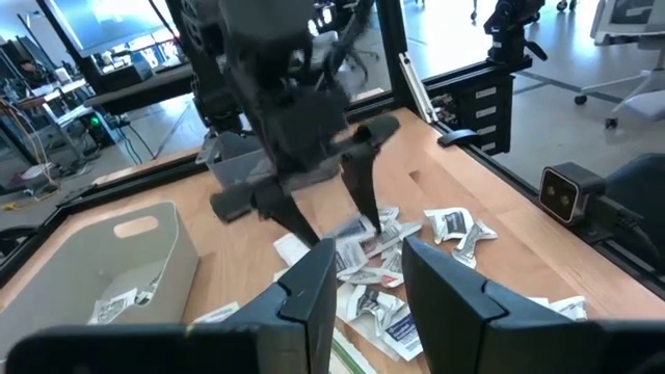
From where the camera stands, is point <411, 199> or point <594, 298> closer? Point <594, 298> is nearer the lens.
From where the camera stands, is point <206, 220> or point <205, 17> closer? Point <205, 17> is nearer the lens.
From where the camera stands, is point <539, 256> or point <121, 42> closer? Point <539, 256> is nearer the lens.
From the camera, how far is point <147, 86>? Maybe 0.988 metres.
